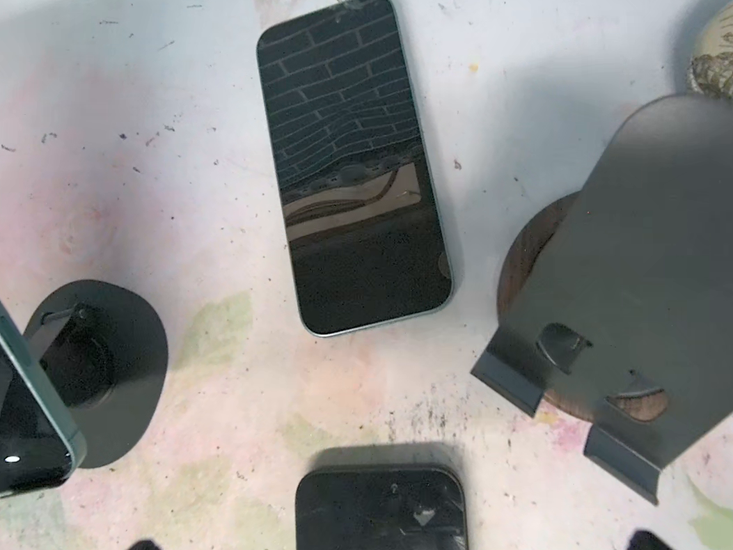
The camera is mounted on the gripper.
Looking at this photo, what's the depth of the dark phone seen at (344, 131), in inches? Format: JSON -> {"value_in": 9}
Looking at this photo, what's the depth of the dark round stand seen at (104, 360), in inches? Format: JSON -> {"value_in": 9}
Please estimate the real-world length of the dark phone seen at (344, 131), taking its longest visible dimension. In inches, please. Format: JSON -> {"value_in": 6}
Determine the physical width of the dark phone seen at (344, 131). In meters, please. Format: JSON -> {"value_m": 0.07}
